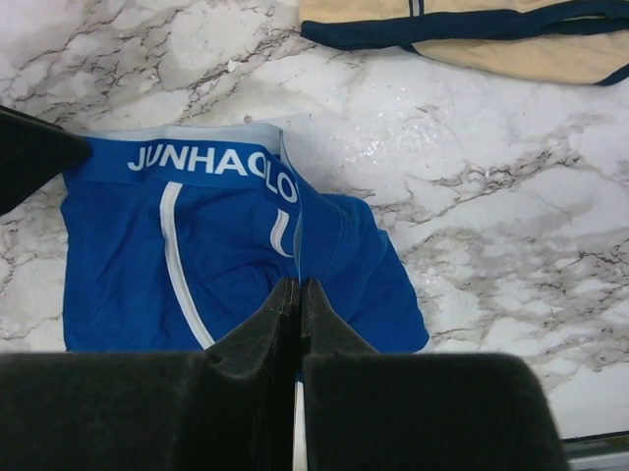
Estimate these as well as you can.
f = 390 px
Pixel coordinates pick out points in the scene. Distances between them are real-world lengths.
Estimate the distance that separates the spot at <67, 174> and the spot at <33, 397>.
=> 291 mm
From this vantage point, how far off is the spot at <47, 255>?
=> 286 mm
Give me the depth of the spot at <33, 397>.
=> 31 mm
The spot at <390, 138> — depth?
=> 265 mm
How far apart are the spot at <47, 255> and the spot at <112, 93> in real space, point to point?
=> 130 mm
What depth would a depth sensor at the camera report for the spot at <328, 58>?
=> 260 mm
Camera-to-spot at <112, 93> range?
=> 269 mm
